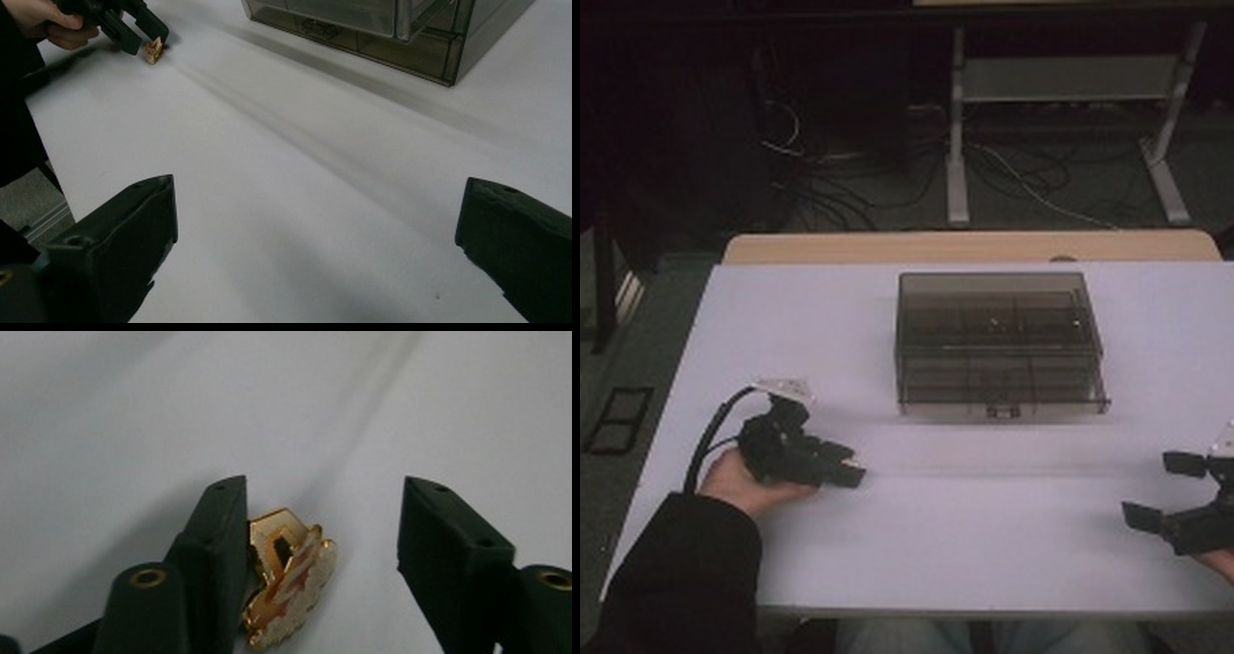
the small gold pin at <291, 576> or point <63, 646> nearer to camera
Point <63, 646>

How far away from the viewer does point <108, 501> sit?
4.2 inches

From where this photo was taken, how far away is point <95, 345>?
4.8 inches

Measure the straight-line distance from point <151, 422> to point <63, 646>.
2.8 inches

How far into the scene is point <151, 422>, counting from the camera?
4.7 inches

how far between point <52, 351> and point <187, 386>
1.5 inches

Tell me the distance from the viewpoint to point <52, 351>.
4.5 inches

